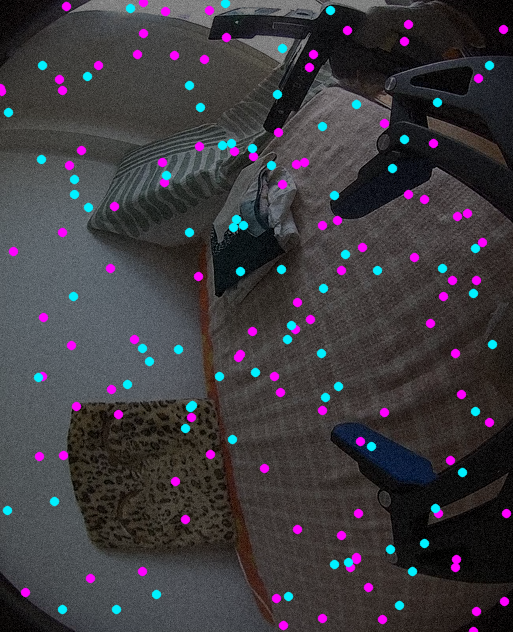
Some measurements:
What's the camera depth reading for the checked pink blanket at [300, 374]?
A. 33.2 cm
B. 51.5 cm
A. 33.2 cm
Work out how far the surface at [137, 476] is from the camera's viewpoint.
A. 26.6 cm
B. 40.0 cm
B. 40.0 cm
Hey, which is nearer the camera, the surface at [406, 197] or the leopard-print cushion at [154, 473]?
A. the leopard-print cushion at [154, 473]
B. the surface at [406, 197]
B. the surface at [406, 197]
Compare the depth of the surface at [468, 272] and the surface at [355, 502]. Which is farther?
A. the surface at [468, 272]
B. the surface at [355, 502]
B. the surface at [355, 502]
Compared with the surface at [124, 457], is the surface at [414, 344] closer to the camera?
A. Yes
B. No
A. Yes
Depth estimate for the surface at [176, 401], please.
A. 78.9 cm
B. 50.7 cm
B. 50.7 cm
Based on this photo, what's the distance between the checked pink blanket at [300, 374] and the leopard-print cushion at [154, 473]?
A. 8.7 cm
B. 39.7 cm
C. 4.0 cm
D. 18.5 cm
B. 39.7 cm
